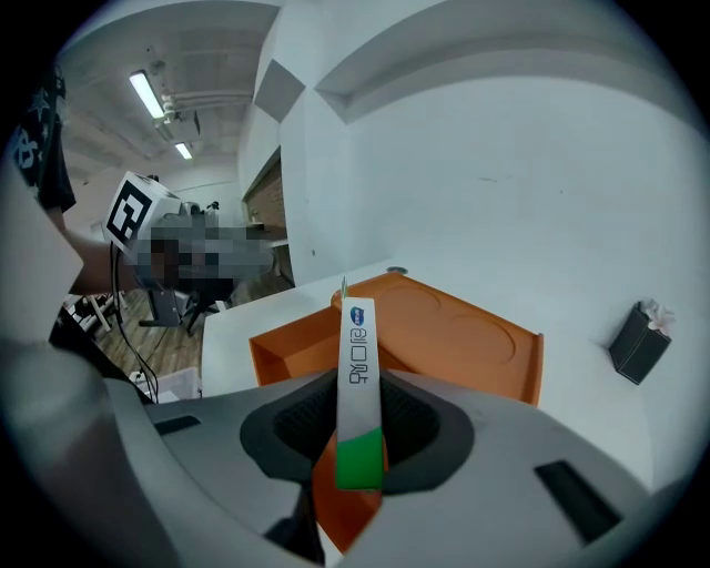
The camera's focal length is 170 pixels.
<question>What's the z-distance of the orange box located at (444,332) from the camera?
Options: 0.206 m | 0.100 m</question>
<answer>0.206 m</answer>
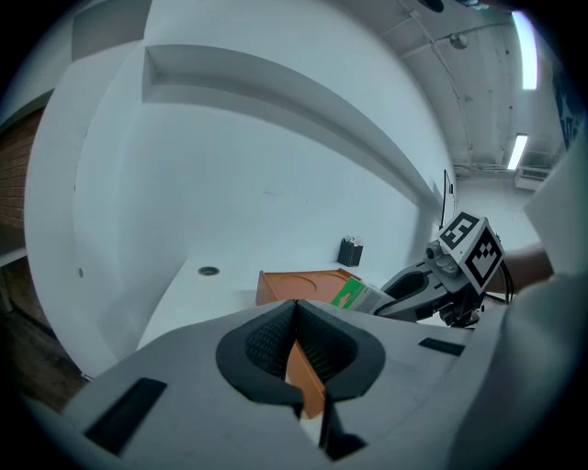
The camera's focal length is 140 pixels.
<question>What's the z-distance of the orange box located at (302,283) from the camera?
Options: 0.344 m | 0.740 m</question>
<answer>0.344 m</answer>
